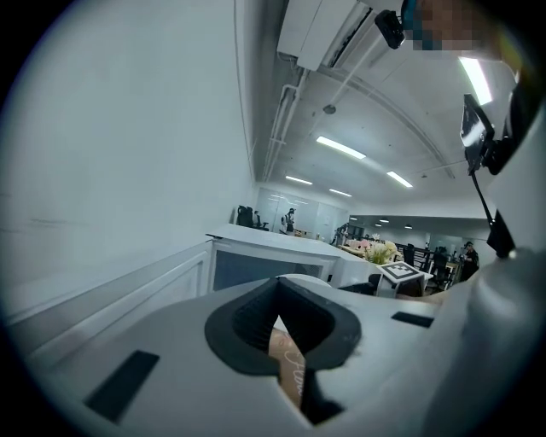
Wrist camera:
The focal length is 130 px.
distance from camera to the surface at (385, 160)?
approximately 125.4 inches
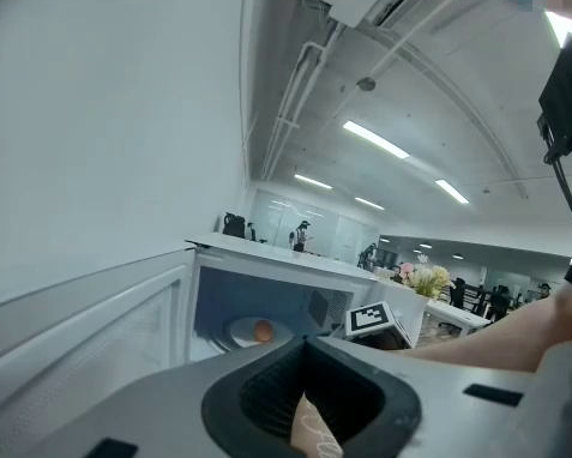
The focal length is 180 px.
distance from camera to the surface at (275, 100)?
approximately 120.9 inches
